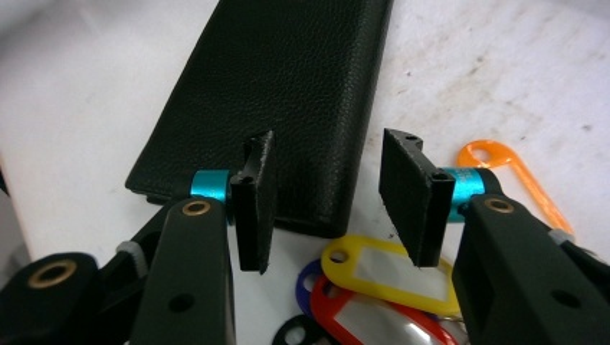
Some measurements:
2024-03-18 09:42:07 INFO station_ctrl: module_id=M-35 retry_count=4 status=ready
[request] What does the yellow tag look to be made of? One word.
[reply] Plastic
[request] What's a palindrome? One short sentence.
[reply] A palindrome is a word or phrase that reads the same forwards and backwards.
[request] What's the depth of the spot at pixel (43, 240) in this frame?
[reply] The spot at pixel (43, 240) is at a depth of 0.147 metres.
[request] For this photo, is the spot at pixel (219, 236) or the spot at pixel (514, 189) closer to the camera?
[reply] Comparing how far the spot at pixel (219, 236) and the spot at pixel (514, 189) are from the camera, the nearer is the spot at pixel (219, 236).
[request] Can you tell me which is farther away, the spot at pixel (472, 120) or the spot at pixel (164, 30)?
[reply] Of the spot at pixel (472, 120) and the spot at pixel (164, 30), the one sitting further away is the spot at pixel (164, 30).
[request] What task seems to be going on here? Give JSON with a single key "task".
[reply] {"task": "moving an open gripper over a black wallet-like item and some coloured key tags, perhaps to pick one up"}
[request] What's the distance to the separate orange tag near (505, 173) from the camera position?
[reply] In camera coordinates, the separate orange tag near (505, 173) has a depth of 0.109 metres.
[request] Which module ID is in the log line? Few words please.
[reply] Module ID M-35
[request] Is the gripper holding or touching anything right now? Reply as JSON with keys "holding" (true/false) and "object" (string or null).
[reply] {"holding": false, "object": null}
